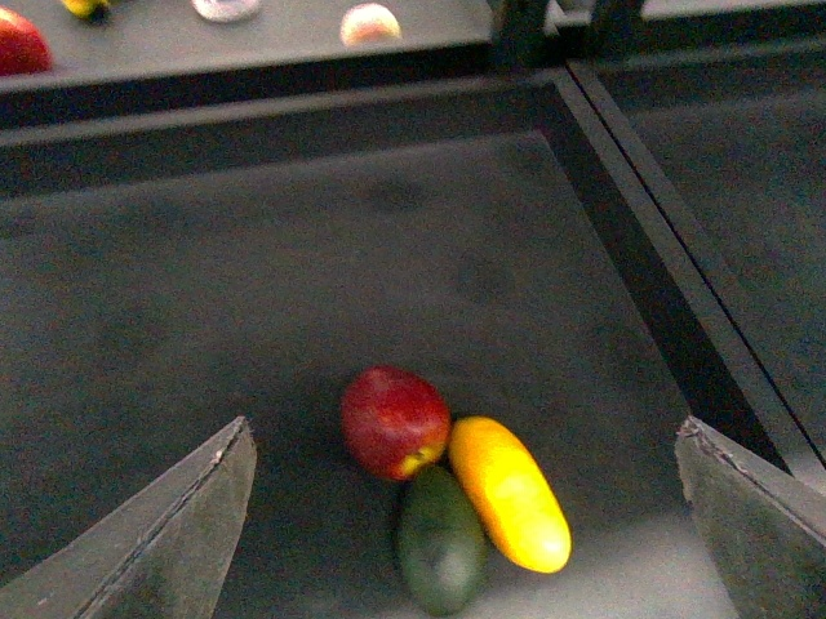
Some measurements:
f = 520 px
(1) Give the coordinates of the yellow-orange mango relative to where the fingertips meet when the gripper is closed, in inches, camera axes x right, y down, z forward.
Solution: 2.3, 3.9, 9.9
